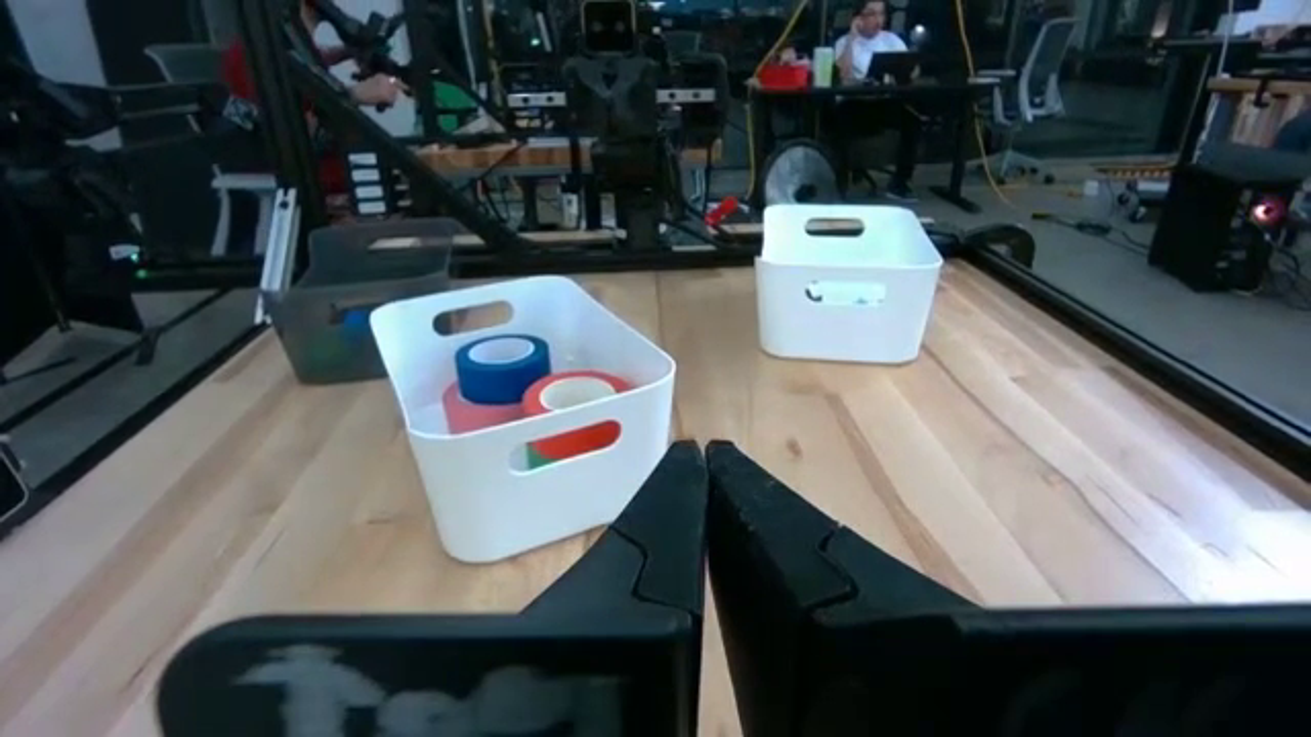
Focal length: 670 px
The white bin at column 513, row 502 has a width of 0.137 metres.
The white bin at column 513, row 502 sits 0.319 metres from the camera.
